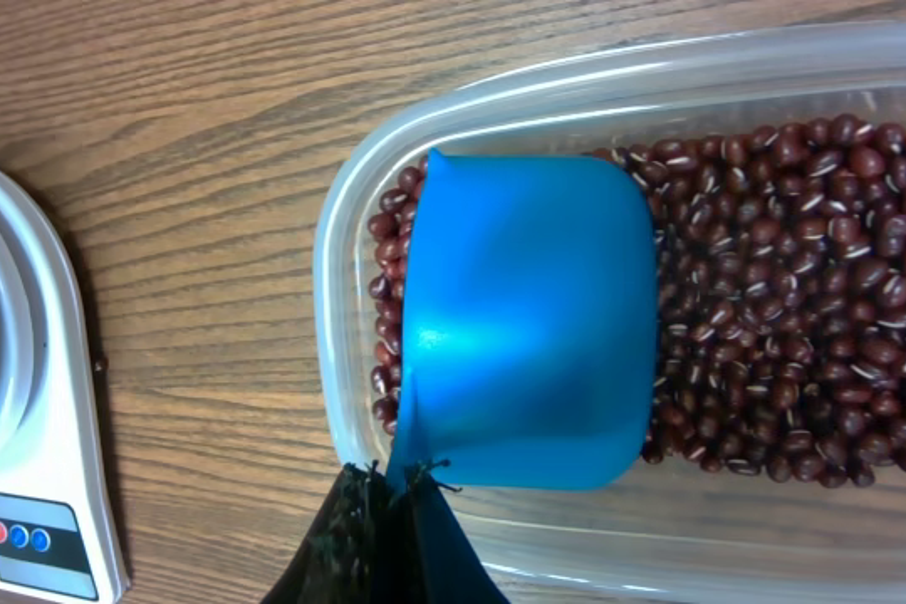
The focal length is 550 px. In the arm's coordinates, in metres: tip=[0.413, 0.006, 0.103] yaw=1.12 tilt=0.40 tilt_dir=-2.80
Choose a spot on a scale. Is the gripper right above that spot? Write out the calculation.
Scale: pixel (7, 529)
Going straight down, the gripper lands at: (487, 351)
Error right in the image: about -0.231 m
Error up in the image: about -0.106 m
Image right, in the arm's axes = (cos(yaw), sin(yaw)) = (cos(1.12), sin(1.12)) = (0.436, 0.900)
Image up, in the arm's axes = (-sin(yaw), cos(yaw)) = (-0.900, 0.436)
Move = error right * image right + error up * image up = -0.231 * (0.436, 0.900) + (-0.106) * (-0.900, 0.436) = (-0.005, -0.254) m
Target = tip + move = (0.413, 0.006) + (-0.005, -0.254) = (0.408, -0.248) m
Distance to move = sqrt((-0.005)^2 + (-0.254)^2) = 0.254 m
Lined up (within 0.02 m)? 0.254 >= 0.02, so no
